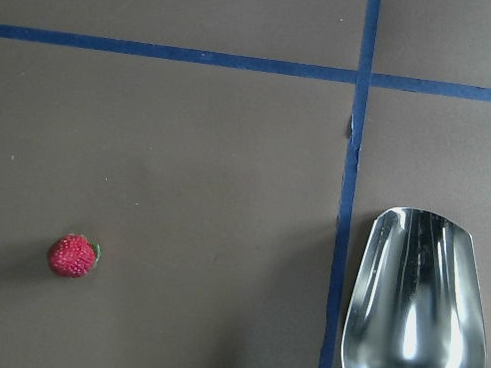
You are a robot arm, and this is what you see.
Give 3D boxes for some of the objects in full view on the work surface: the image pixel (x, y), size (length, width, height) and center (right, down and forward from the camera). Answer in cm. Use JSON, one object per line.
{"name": "red raspberry", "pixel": [72, 255], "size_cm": [3.0, 2.4, 3.2], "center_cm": [-12.2, 5.2, 34.2]}

